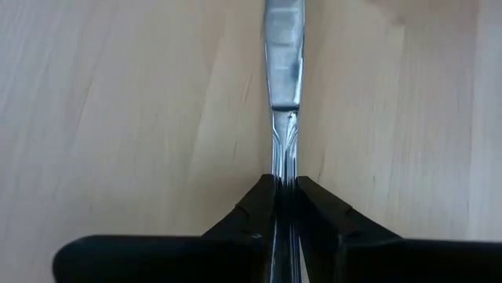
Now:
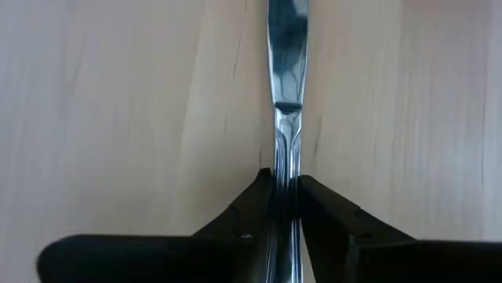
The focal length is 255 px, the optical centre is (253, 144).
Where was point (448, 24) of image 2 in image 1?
[424, 123]
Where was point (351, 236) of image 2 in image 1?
on the gripper
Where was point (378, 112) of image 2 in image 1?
[371, 189]
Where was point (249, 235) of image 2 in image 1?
on the gripper
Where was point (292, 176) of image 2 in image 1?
moved
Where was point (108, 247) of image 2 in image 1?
on the gripper
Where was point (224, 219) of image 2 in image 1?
on the gripper
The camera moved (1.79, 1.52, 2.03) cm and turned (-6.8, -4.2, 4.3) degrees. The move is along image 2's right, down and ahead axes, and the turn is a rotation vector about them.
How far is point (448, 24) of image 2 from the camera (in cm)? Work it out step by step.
Match in image 1: (424, 123)
Lens distortion: small
Corrected for the turn = (424, 123) rotated by (6.8, 4.2, -4.3) degrees = (453, 75)
Disparity in y = 75 - 24 = 51 px
Pixels from centre = 75 - 144 = -69 px
Depth = (focal length * move down - pixels from centre * move ahead) / disparity = (255 * 1.52 - (-69) * 2.03) / 51 = (387.6 - (-140.07)) / 51 = 527.67 / 51 = 10.3 cm
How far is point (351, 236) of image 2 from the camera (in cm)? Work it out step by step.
Match in image 1: it moves with the camera, so can't triangulate
Depth: about 5.8 cm
